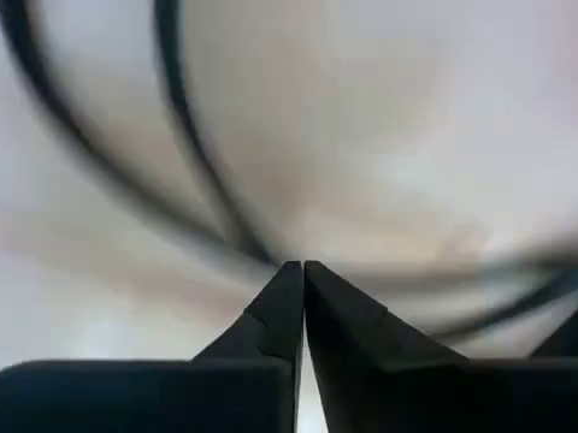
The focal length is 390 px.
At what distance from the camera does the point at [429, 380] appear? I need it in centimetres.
It's about 4.2 cm away.
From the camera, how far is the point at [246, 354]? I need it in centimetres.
5.9 cm or so.
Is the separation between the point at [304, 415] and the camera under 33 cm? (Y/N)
Y
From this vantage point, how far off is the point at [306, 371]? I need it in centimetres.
It's roughly 17.0 cm from the lens.
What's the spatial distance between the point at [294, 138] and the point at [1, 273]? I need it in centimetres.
Around 10.7 cm, point to point.
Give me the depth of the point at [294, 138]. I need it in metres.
Roughly 0.112 m from the viewpoint.
